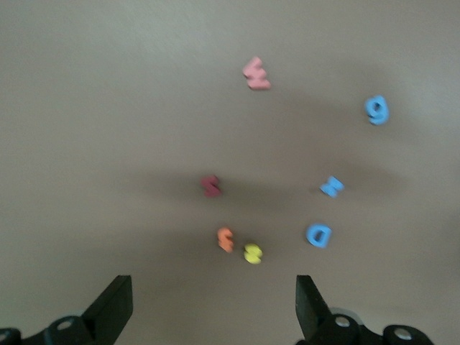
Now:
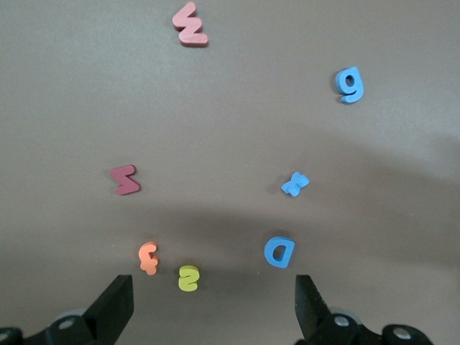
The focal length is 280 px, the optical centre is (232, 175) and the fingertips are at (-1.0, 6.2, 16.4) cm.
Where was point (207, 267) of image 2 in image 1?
[266, 246]
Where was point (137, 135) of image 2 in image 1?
[218, 154]
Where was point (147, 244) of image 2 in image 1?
[225, 230]
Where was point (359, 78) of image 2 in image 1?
[385, 105]
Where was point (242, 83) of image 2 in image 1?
[295, 114]
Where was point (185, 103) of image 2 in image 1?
[252, 130]
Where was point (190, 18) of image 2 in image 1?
[256, 69]
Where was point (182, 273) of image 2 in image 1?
[247, 249]
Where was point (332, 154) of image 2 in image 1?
[361, 164]
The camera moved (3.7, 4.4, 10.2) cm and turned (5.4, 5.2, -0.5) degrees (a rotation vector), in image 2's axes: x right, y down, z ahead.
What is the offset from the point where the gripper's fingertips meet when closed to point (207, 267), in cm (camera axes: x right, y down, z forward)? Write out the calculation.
Match in image 1: (266, 246)
Lens distortion: small
Corrected for the turn = (266, 246) rotated by (-5.4, -5.2, 0.5) degrees = (240, 274)
Disparity in x = 240 - 207 = 33 px
Pixels from centre = 240 - 232 = 8 px
Depth = (focal length × move right - pixels from centre × move ahead) / disparity = (280 × 3.7 - 8 × 10.2) / 33 = (1036 - 81.6) / 33 = 954.4 / 33 = 28.9 cm
Right of the camera = (x - centre x) × depth / focal length = (207 - 232) × 28.9 / 280 = -2.6 cm
Down from the camera = (y - centre y) × depth / focal length = (267 - 175) × 28.9 / 280 = 9.5 cm
Offset = (right, down, depth) - fingertips = (-2.6, 9.5, 28.9) - (-1.0, 6.2, 16.4) = (-1.6, 3.3, 12.5) cm
Between the fingers? no
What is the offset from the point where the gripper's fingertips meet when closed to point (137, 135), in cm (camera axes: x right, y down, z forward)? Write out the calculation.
Match in image 1: (218, 154)
Lens distortion: small
Corrected for the turn = (218, 154) rotated by (-5.4, -5.2, 0.5) degrees = (192, 180)
Disparity in x = 192 - 137 = 55 px
Pixels from centre = 192 - 232 = -40 px
Depth = (focal length × move right - pixels from centre × move ahead) / disparity = (280 × 3.7 - (-40) × 10.2) / 55 = (1036 - (-408)) / 55 = 1444 / 55 = 26.3 cm
Right of the camera = (x - centre x) × depth / focal length = (137 - 232) × 26.3 / 280 = -8.9 cm
Down from the camera = (y - centre y) × depth / focal length = (135 - 175) × 26.3 / 280 = -3.8 cm
Offset = (right, down, depth) - fingertips = (-8.9, -3.8, 26.3) - (-1.0, 6.2, 16.4) = (-7.9, -10.0, 9.9) cm
Between the fingers? no
